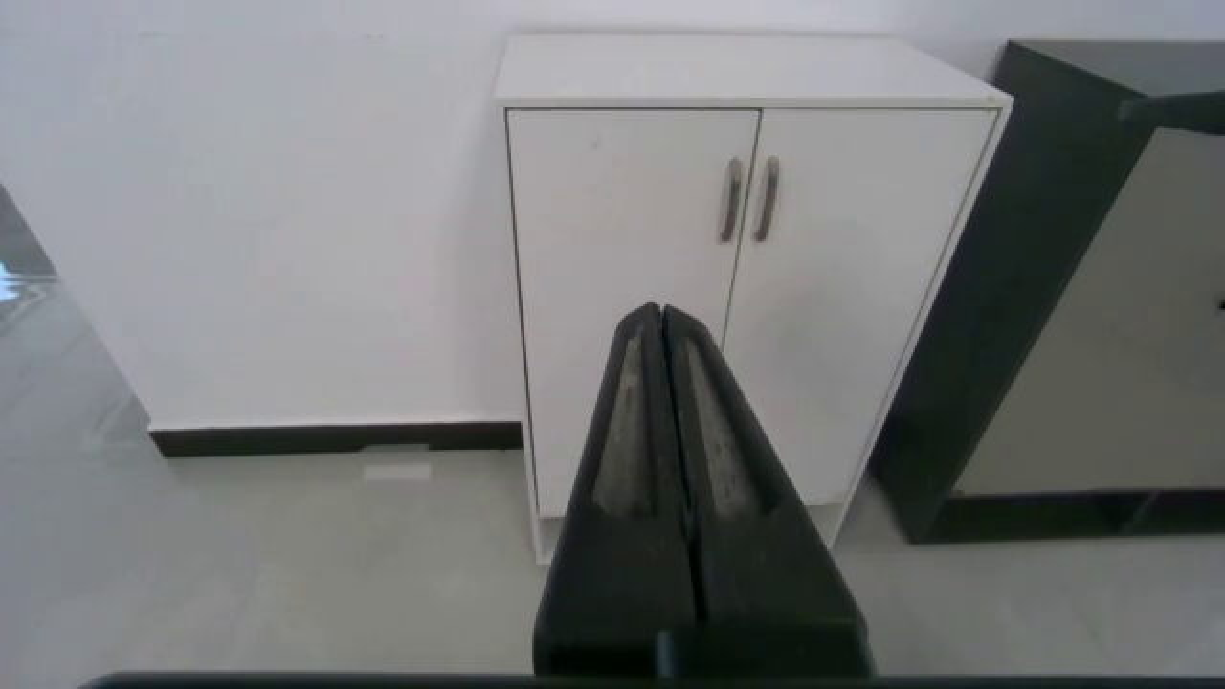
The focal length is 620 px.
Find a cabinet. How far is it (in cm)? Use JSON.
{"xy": [747, 73], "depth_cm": 56.1}
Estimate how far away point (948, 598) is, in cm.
86.6
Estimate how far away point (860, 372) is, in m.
0.702
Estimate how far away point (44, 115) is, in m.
0.670
